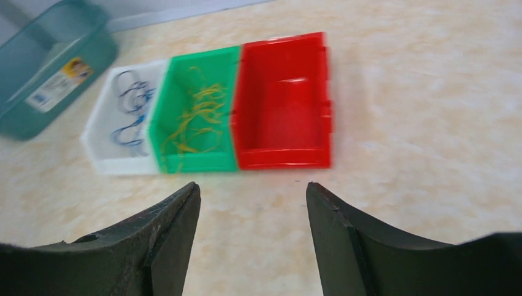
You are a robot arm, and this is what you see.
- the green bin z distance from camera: 36.8 cm
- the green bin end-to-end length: 18.4 cm
